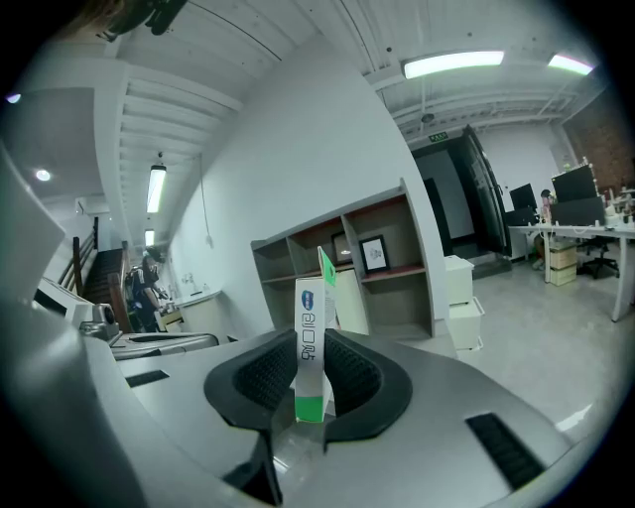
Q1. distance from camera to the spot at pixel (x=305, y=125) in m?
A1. Somewhere near 0.72 m.

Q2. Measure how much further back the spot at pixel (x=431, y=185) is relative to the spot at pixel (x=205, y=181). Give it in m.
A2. Just about 1.19 m.

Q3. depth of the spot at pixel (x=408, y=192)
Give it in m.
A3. Close to 0.45 m.

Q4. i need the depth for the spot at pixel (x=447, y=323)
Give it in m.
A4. It's 0.48 m away.

